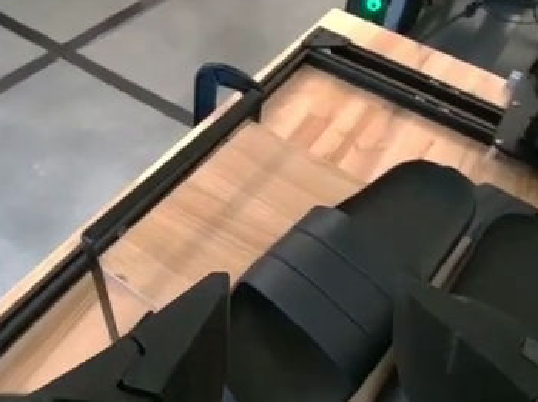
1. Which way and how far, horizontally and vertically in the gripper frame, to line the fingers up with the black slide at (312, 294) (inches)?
Right by 0.5 inches / down by 3.5 inches
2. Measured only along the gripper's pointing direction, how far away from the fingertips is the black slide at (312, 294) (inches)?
Around 6.3 inches
